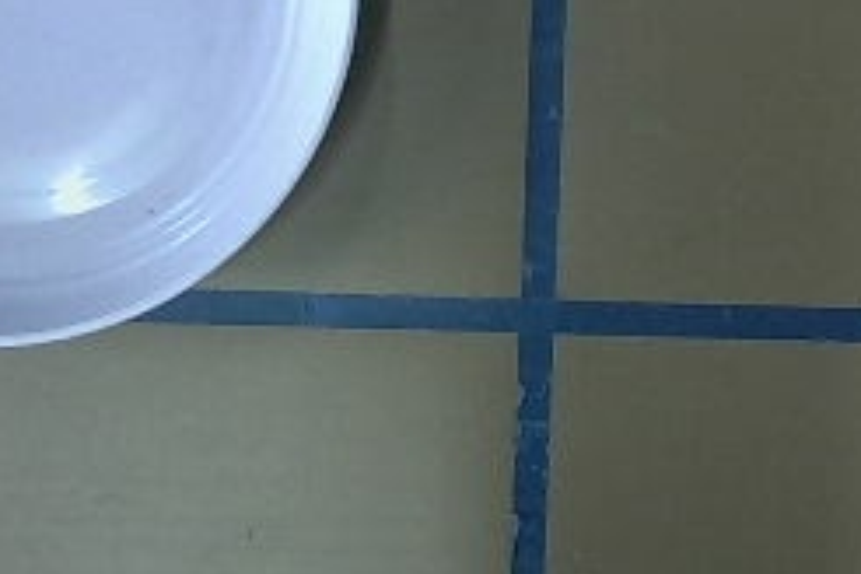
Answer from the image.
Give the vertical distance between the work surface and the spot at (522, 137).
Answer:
0 millimeters
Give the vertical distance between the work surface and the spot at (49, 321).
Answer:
21 millimeters
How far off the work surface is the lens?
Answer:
459 millimeters
